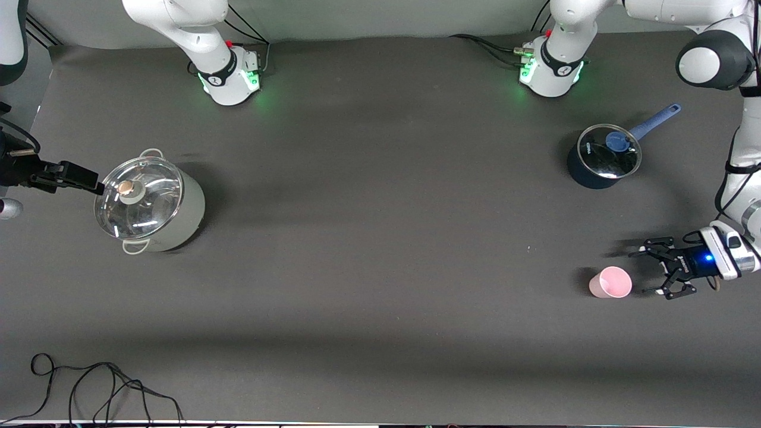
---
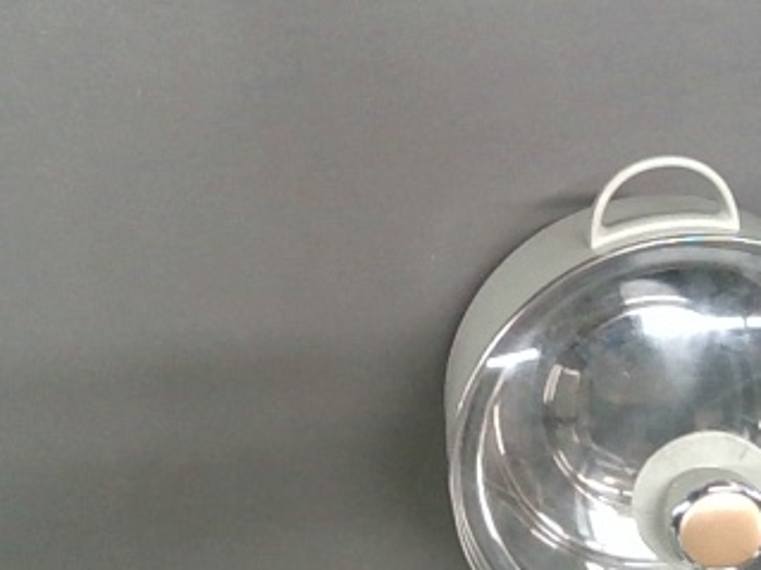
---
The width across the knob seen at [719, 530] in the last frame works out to 4.0 cm.
